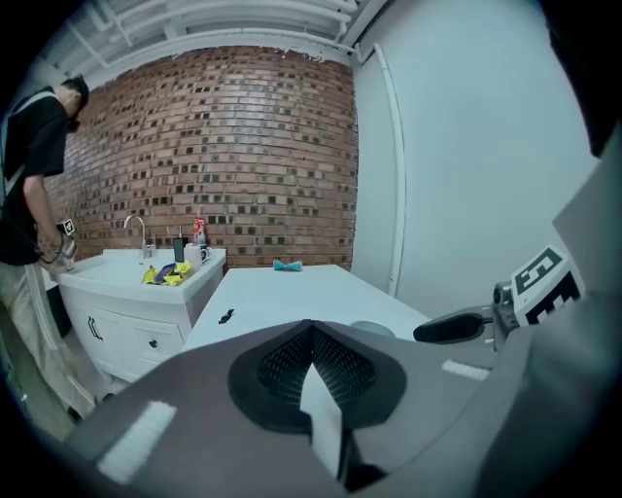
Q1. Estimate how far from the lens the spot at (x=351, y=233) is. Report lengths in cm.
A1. Approx. 100.7 centimeters

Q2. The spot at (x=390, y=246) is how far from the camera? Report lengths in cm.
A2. Approx. 69.4 centimeters

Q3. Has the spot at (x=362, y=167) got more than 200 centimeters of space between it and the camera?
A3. No

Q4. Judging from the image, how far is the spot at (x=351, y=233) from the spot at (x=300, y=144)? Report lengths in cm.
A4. Approx. 68.1 centimeters

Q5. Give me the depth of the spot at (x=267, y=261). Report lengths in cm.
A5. Approx. 87.1 centimeters

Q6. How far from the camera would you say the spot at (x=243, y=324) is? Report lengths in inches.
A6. Approx. 11.9 inches

